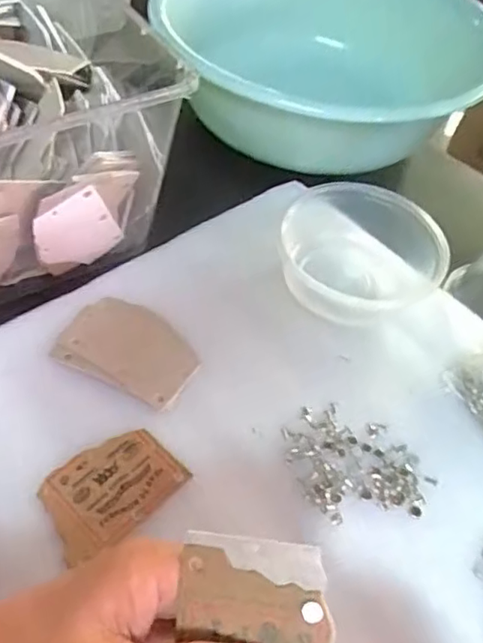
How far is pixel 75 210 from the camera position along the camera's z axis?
1.204 feet

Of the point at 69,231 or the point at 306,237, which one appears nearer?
the point at 69,231

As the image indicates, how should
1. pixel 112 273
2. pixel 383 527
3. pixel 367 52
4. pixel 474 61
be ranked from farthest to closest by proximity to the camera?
1. pixel 367 52
2. pixel 474 61
3. pixel 112 273
4. pixel 383 527

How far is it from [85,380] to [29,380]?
1.36 inches

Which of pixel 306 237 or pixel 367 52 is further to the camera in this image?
pixel 367 52

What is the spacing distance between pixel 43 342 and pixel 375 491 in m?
0.22

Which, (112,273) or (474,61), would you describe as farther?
(474,61)

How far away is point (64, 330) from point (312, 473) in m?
0.18

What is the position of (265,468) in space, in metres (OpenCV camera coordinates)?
(0.013, 0.084, 0.342)

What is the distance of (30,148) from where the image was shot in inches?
15.01

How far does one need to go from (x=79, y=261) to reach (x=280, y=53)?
13.81 inches

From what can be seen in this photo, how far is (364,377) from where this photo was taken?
393 mm

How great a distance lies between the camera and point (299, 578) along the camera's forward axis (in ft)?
0.73

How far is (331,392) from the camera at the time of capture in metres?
0.38

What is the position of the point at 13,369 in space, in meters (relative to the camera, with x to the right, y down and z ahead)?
(-0.142, 0.030, 0.363)

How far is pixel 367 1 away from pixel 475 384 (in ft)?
1.34

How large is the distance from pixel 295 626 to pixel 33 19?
1.522ft

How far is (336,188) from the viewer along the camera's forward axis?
0.43m

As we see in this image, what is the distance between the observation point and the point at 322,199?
1.440 feet

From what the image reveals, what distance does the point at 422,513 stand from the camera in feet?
1.12

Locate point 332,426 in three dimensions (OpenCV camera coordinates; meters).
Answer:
(0.054, 0.063, 0.366)

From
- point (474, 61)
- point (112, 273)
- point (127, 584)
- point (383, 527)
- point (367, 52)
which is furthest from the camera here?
point (367, 52)

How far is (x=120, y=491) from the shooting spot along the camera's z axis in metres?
0.32
